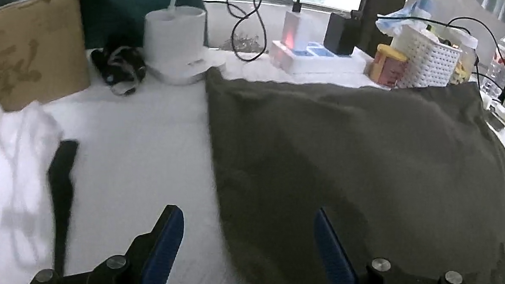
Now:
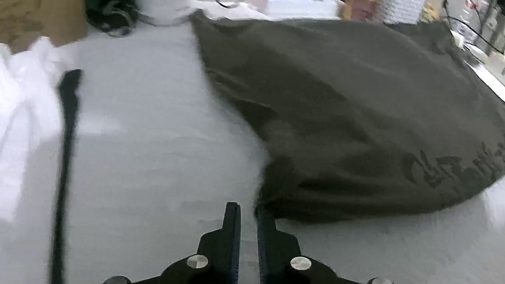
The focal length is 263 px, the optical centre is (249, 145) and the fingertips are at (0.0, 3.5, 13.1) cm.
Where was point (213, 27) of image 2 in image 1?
[226, 95]
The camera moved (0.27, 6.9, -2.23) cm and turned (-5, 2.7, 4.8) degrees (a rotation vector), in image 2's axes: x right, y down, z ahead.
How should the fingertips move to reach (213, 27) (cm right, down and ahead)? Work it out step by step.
Same point in image 1: (226, 95)
Lens distortion: too large to triangulate
Estimated depth ≈ 29.9 cm
Right of the camera ≈ -4.5 cm
Down from the camera ≈ -14.5 cm
From the fingertips = (right, down, depth) - fingertips = (-4.5, -14.5, 29.9) - (0.0, 3.5, 13.1) = (-4.5, -18.0, 16.8) cm
Is that point where the fingertips would close? no
